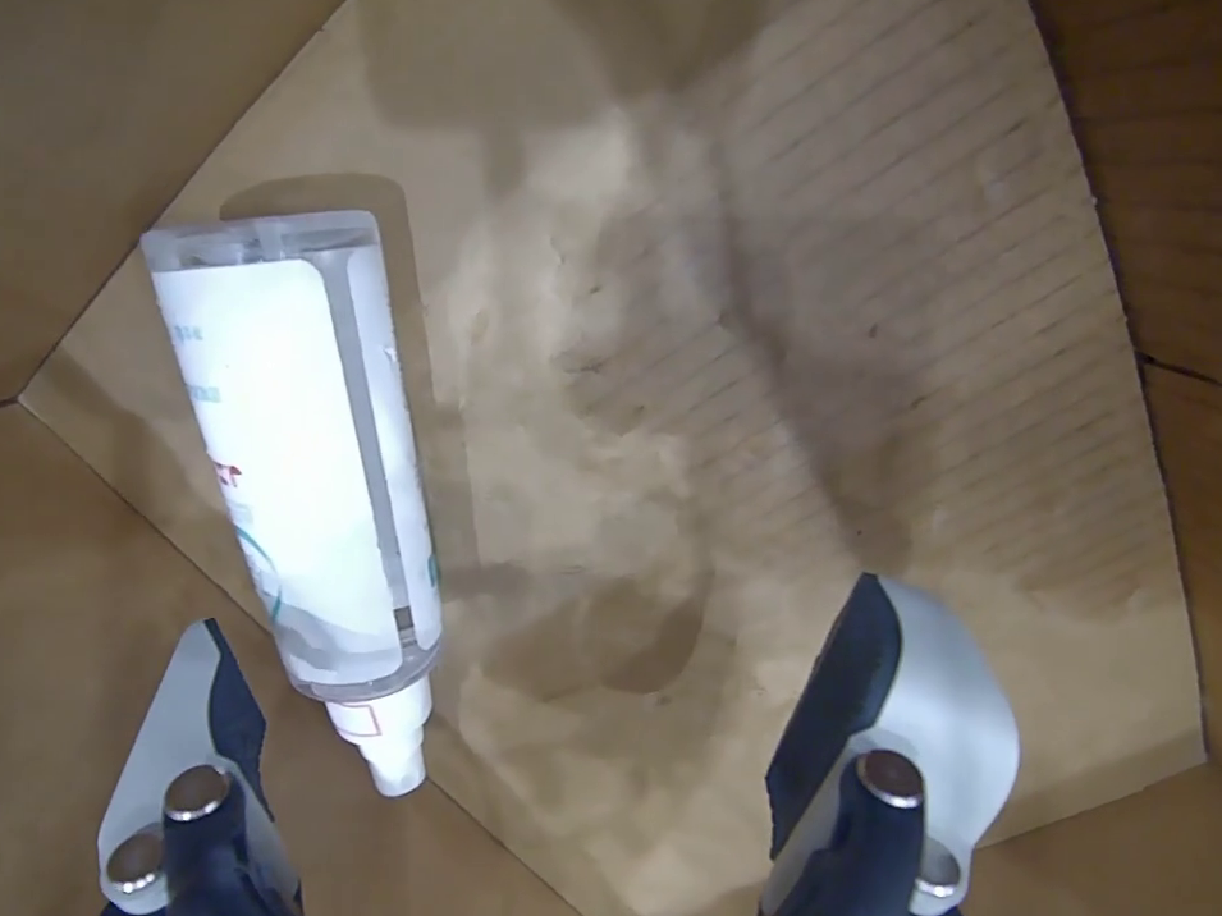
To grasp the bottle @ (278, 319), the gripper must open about 1.5 in.
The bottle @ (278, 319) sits 4.0 in from the camera.
